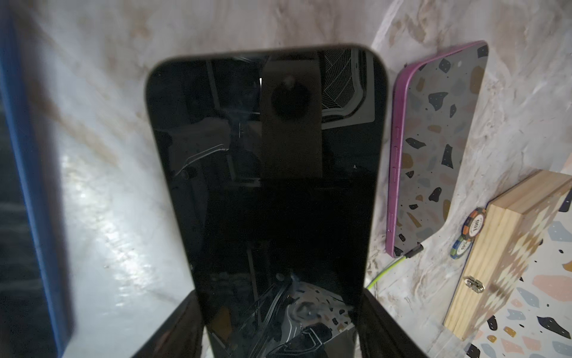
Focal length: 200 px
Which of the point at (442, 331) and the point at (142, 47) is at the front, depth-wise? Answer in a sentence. The point at (142, 47) is closer to the camera.
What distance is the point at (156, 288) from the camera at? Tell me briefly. Roughly 0.103m.
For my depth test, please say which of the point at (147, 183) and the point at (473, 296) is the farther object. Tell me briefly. The point at (473, 296).
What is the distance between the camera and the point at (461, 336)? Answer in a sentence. I'd say 0.318m.
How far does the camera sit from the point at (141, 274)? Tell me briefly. 0.097m from the camera.
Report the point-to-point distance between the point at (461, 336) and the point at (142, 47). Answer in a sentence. I'd say 0.495m.
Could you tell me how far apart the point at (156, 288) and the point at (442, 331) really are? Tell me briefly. ~0.485m
